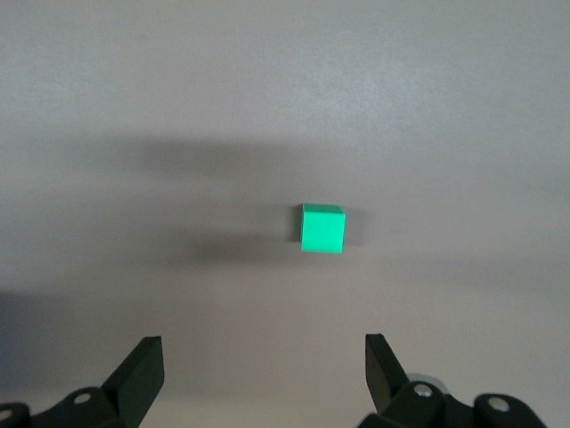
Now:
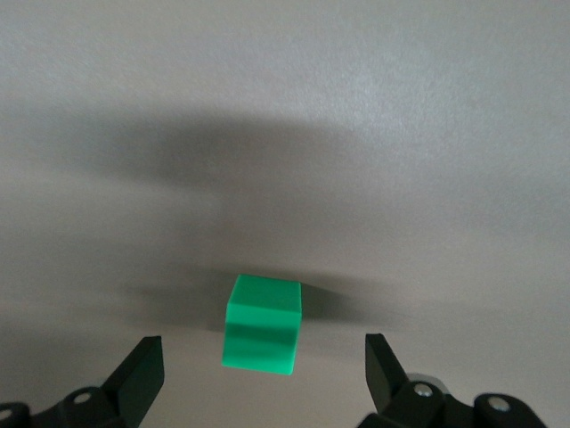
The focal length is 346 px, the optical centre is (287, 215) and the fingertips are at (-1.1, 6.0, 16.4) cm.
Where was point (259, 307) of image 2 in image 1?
[324, 213]
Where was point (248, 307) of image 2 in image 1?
[315, 213]
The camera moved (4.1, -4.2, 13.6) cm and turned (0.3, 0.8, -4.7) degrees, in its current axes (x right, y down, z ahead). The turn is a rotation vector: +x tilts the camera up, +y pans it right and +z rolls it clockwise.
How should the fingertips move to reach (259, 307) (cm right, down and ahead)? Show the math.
Match in image 1: (324, 213)
Lens distortion: small
With the camera's turn undone = (324, 213) rotated by (-0.3, -0.8, 4.7) degrees = (319, 218)
Disparity in y = 218 - 307 = -89 px
Pixels from centre = 218 - 215 = 3 px
Depth = (focal length * move down - pixels from centre * move ahead) / disparity = (346 * (-4.2) - 3 * 13.6) / (-89) = (-1453.2 - 40.8) / (-89) = -1494 / (-89) = 16.8 cm
Right of the camera = (x - centre x) * depth / focal length = (259 - 287) * 16.8 / 346 = -1.4 cm
Down from the camera = (y - centre y) * depth / focal length = (307 - 215) * 16.8 / 346 = 4.5 cm
Offset = (right, down, depth) - fingertips = (-1.4, 4.5, 16.8) - (-1.1, 6.0, 16.4) = (-0.3, -1.5, 0.4) cm
If I closed now, would that point be between the fingertips? maybe
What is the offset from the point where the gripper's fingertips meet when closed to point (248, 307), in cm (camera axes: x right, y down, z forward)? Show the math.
Match in image 1: (315, 213)
Lens distortion: small
With the camera's turn undone = (315, 213) rotated by (-0.3, -0.8, 4.7) degrees = (310, 217)
Disparity in y = 217 - 307 = -90 px
Pixels from centre = 217 - 215 = 2 px
Depth = (focal length * move down - pixels from centre * move ahead) / disparity = (346 * (-4.2) - 2 * 13.6) / (-90) = (-1453.2 - 27.2) / (-90) = -1480.4 / (-90) = 16.4 cm
Right of the camera = (x - centre x) * depth / focal length = (248 - 287) * 16.4 / 346 = -1.8 cm
Down from the camera = (y - centre y) * depth / focal length = (307 - 215) * 16.4 / 346 = 4.4 cm
Offset = (right, down, depth) - fingertips = (-1.8, 4.4, 16.4) - (-1.1, 6.0, 16.4) = (-0.7, -1.6, 0.0) cm
If I closed now, would that point be between the fingertips? maybe
